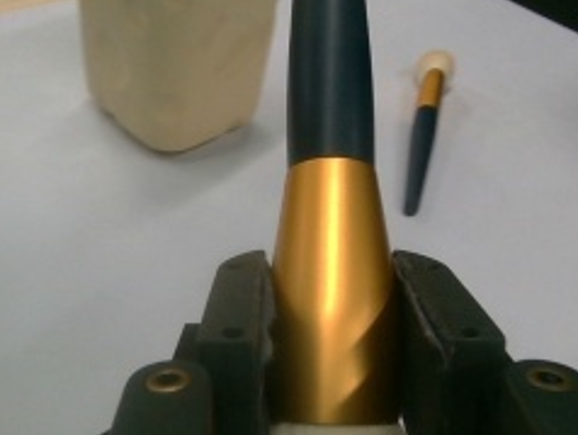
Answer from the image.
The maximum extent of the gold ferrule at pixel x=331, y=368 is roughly 4.0 cm.
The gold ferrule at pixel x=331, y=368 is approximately 1.7 cm in width.
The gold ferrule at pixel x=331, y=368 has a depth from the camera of 7.8 cm.
